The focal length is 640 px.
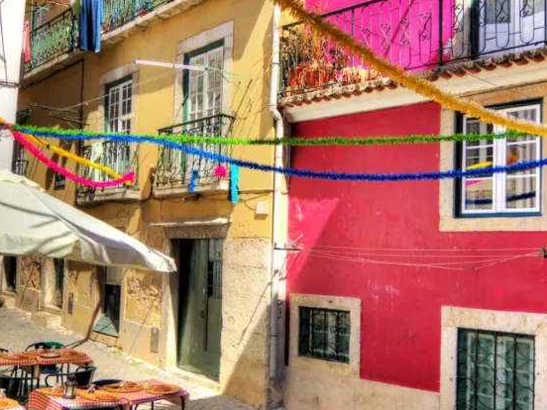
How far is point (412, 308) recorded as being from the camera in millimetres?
7965

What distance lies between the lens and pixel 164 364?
37.4ft

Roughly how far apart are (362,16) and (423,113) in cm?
196

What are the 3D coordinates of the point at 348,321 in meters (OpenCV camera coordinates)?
(0.99, 1.57, 8.69)

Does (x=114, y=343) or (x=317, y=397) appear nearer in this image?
(x=317, y=397)

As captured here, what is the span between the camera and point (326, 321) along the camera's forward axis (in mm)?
8947

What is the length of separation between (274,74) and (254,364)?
4.32 meters

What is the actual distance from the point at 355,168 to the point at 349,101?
2.97ft

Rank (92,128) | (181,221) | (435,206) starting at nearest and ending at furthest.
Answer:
(435,206), (181,221), (92,128)

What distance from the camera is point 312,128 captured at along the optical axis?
9423 millimetres

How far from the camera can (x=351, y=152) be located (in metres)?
8.81

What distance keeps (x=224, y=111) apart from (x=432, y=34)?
139 inches

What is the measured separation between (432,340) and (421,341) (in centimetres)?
15

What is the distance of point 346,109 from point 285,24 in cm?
181

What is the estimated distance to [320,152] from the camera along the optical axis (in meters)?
9.23

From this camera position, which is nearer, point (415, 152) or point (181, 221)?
point (415, 152)

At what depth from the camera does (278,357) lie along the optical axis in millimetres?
9368

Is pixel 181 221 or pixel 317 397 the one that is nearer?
pixel 317 397

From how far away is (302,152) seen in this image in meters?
9.51

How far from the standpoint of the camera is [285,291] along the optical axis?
949 centimetres

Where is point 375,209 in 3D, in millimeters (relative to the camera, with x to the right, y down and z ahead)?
(1300, 62, 8456)

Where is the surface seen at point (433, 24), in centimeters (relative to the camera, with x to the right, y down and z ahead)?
(200, -229, 839)

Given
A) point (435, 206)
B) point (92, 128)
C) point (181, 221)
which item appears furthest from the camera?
point (92, 128)
